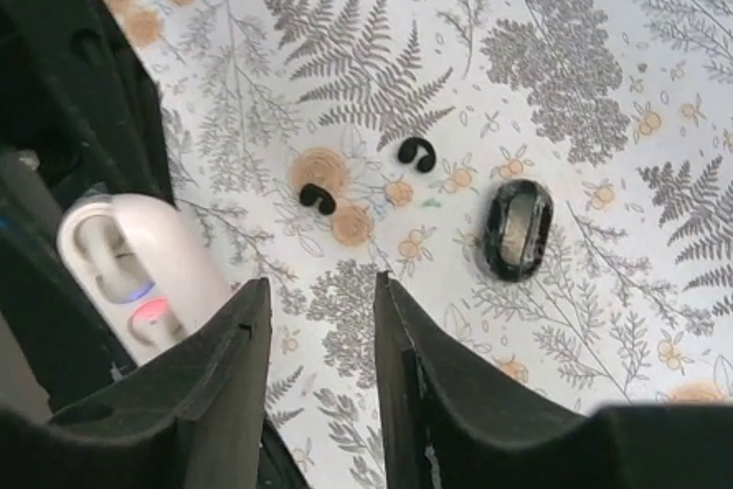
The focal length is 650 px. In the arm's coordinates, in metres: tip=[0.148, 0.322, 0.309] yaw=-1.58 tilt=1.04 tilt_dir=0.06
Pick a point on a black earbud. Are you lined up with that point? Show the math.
Black earbud: at (413, 144)
Where the gripper would land if lowered straight down: (380, 307)
Gap right in the picture: about 0.025 m
Gap up in the picture: about 0.109 m
Picture right, in the arm's axes = (cos(yaw), sin(yaw)) = (cos(-1.58), sin(-1.58)) = (-0.009, -1.000)
Picture up, in the arm's axes = (-sin(yaw), cos(yaw)) = (1.000, -0.009)
Move = gap right * picture right + gap up * picture up = 0.025 * (-0.009, -1.000) + 0.109 * (1.000, -0.009) = (0.109, -0.026) m
Goal = tip + move = (0.148, 0.322) + (0.109, -0.026) = (0.257, 0.296) m
Length of the move = sqrt(0.109^2 + (-0.026)^2) = 0.112 m
Lined up (within 0.02 m)? 0.112 >= 0.02, so no
